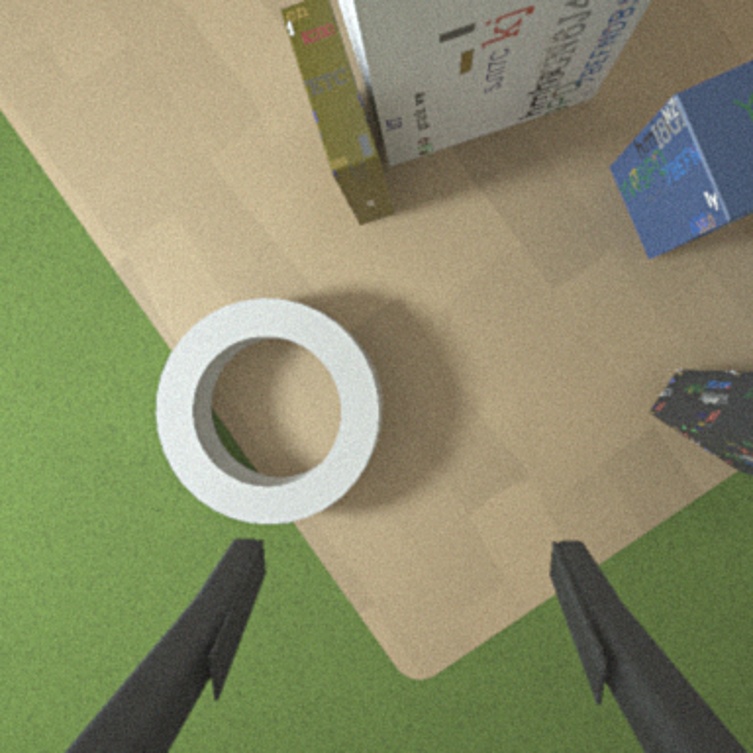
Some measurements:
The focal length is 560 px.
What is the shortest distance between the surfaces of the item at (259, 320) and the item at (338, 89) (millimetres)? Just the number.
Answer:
51
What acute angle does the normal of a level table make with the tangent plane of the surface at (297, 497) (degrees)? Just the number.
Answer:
90
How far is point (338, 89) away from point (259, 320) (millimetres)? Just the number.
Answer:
115
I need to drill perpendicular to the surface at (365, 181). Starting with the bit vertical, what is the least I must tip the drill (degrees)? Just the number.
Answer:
90
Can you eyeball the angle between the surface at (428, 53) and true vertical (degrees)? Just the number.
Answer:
0
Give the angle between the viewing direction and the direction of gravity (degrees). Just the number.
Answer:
6
